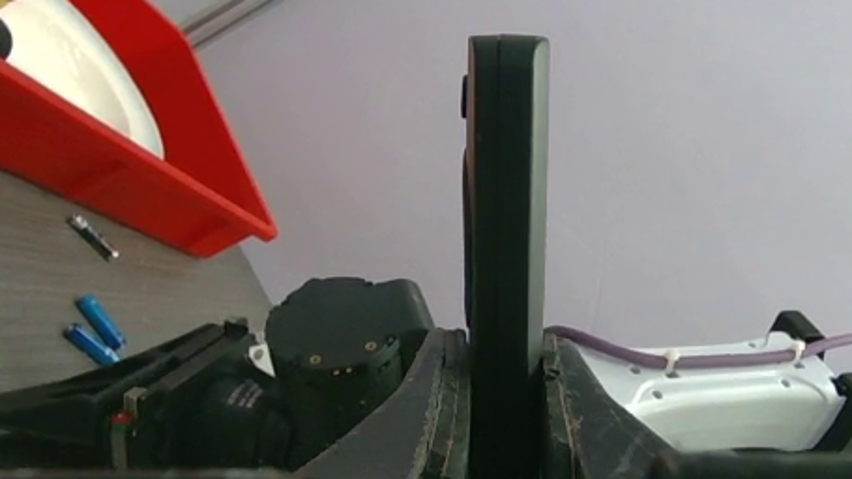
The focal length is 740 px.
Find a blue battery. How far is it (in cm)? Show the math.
Position in the image: (94, 311)
Edges: (81, 296), (120, 346)
Size in the image = √((120 − 81)² + (346 − 296)²) = 63 px
Physical size ≈ 4.3 cm
Distance from the camera = focal length × physical size ÷ size in the image = 740 × 4.3 ÷ 63 = 50.5 cm
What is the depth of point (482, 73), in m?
0.108
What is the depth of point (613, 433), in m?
0.092
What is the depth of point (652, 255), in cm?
87.6
